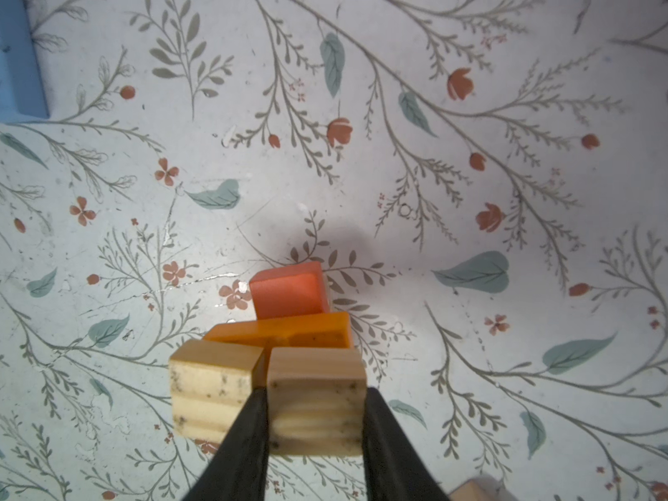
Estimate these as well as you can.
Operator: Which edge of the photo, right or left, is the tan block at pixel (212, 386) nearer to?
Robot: left
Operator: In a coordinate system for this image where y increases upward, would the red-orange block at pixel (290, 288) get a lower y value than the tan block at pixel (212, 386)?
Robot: no
